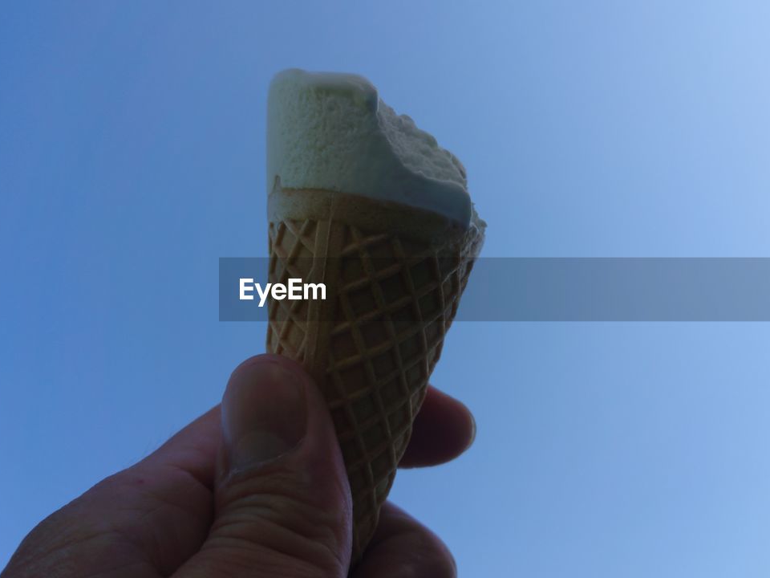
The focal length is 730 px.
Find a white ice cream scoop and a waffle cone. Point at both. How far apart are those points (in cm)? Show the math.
White ice cream scoop: pixel (357, 146), depth ≈ 17.6 cm
Waffle cone: pixel (368, 321), depth ≈ 18.3 cm
Gap across the image ≈ 4.2 cm
Depth gap = 18.3 - 17.6 = 0.7 cm
Distance = √(gap across the image² + depth gap²) = √(4.2² + 0.7²) = 4.3 cm
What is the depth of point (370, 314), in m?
0.18
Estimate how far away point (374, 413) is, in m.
0.19
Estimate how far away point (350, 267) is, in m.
0.18
